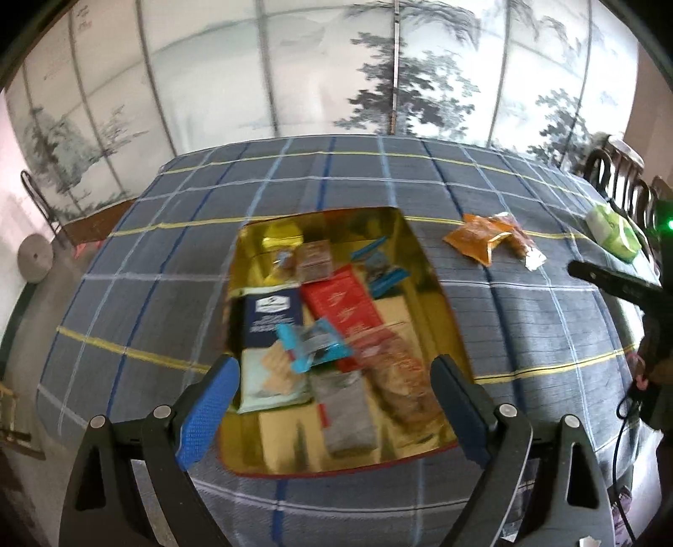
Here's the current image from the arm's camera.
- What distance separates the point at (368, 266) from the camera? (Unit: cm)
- 26.0 centimetres
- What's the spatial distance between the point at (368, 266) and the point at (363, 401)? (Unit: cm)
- 13.7 centimetres
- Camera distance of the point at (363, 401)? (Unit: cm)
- 16.8 centimetres
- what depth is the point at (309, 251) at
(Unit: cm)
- 25.6 centimetres
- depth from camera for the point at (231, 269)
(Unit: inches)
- 8.6 inches
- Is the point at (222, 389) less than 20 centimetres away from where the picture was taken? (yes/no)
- Yes
